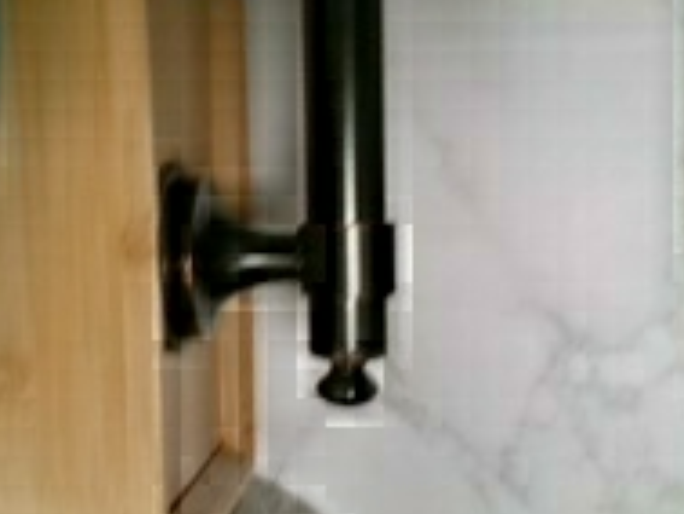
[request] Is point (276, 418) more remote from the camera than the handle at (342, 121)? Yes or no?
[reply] Yes.
